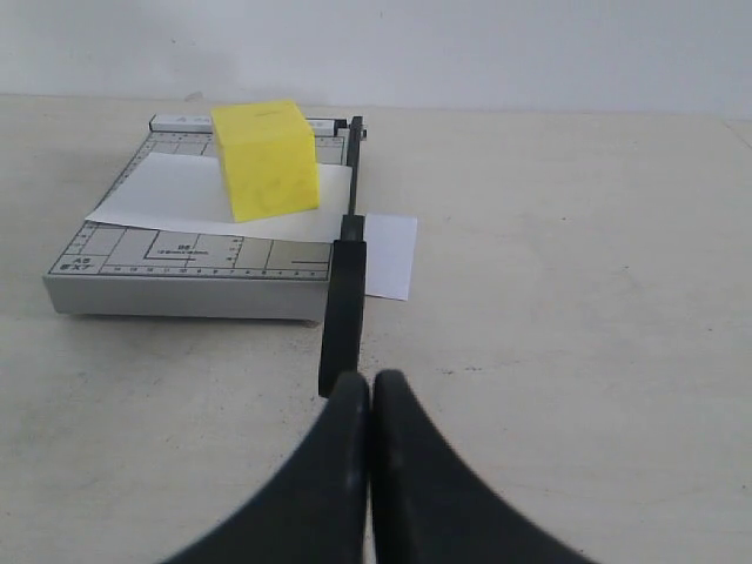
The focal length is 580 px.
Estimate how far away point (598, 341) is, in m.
0.369
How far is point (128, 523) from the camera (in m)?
0.271
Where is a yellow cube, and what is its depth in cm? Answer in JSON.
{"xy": [267, 159], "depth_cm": 38.4}
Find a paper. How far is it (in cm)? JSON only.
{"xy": [166, 194], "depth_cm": 43.3}
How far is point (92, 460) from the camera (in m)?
0.297
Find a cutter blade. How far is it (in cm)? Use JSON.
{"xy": [347, 252], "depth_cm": 32.7}
